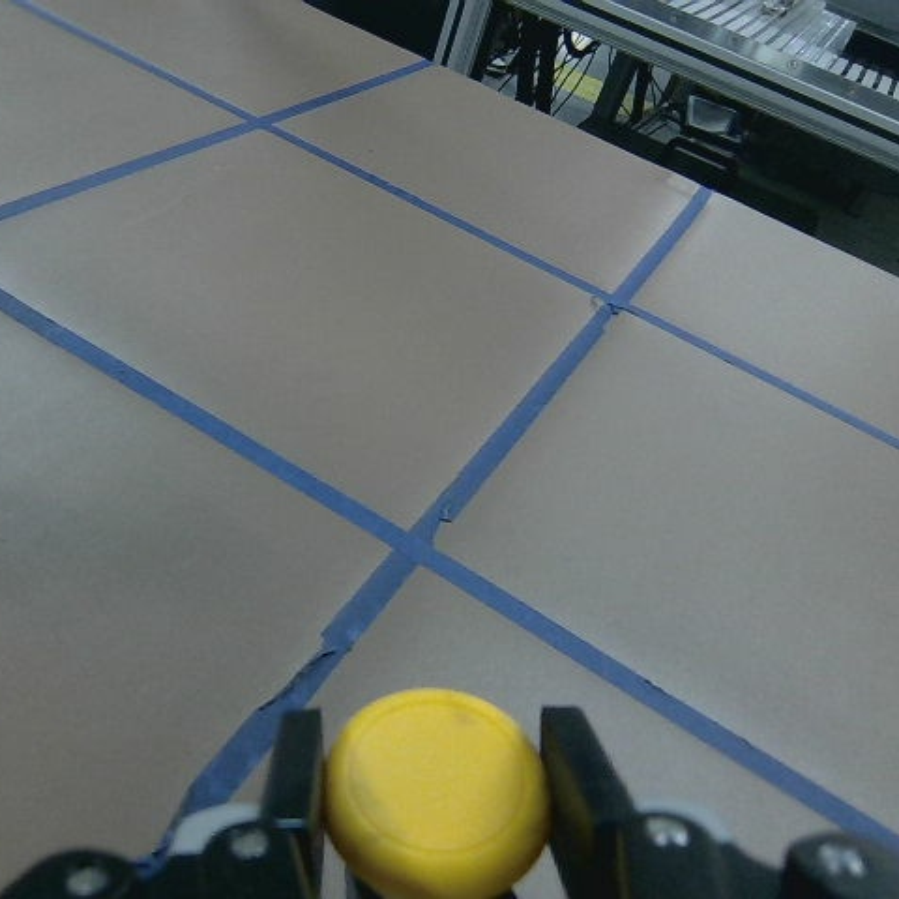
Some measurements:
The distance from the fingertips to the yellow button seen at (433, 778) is 0.022 meters.
